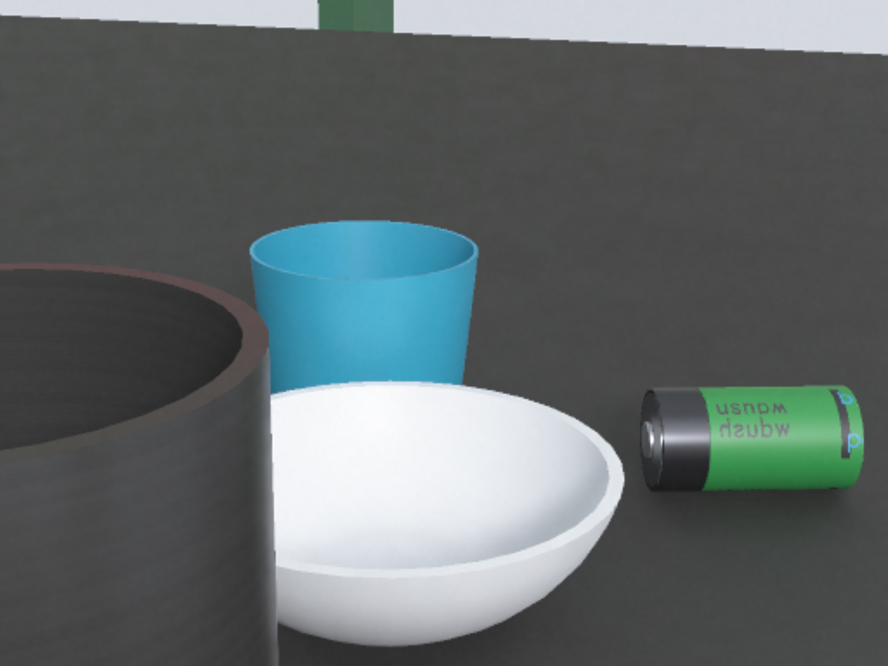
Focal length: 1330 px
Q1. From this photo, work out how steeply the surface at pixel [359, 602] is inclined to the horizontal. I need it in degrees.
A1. 66

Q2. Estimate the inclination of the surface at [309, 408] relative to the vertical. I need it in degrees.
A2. 18

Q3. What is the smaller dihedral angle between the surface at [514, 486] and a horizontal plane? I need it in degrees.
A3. 51

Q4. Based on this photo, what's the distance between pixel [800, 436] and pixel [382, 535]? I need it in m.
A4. 0.105

